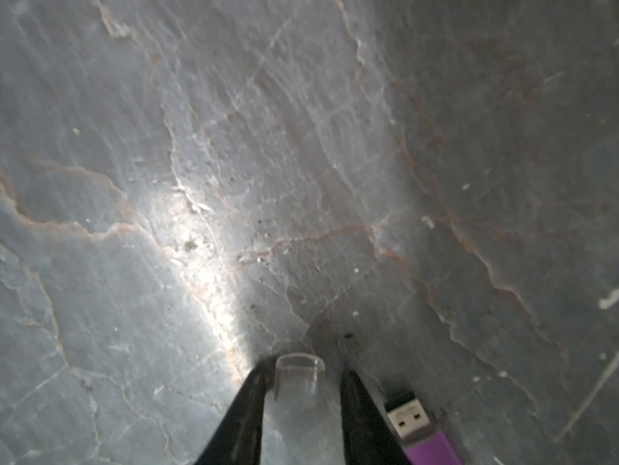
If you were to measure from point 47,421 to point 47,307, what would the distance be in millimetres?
47

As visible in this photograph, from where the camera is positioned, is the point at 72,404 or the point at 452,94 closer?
the point at 452,94

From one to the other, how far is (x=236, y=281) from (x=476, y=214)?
0.079m

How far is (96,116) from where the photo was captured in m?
0.073

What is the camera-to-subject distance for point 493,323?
0.091 metres

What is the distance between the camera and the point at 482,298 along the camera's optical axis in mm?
89

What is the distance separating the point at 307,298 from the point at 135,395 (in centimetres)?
7.4

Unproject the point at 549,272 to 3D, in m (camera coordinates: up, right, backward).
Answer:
(-0.012, 0.079, -0.087)

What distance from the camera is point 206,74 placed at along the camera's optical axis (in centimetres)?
7.1

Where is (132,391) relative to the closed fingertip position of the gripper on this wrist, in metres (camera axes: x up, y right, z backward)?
(-0.004, -0.065, 0.000)

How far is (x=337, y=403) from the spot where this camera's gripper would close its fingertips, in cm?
1.4

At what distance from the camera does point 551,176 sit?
79 mm

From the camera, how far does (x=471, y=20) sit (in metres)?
0.069

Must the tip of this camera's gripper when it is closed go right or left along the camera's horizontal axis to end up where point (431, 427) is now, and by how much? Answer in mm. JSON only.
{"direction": "right", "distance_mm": 44}

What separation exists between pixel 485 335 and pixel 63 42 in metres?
0.153

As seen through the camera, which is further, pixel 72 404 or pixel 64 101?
pixel 72 404

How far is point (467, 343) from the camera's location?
9.3cm

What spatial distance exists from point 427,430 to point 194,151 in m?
0.118

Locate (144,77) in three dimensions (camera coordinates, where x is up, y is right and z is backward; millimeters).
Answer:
(40, -46, -71)

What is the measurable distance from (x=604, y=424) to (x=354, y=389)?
104 millimetres

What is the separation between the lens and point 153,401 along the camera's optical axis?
0.316 feet

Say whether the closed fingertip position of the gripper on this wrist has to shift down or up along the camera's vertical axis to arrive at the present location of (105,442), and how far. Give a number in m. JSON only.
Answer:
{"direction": "down", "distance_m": 0.026}

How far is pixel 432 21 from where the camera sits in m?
0.069

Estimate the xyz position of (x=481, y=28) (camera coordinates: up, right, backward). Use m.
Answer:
(0.051, 0.046, -0.070)
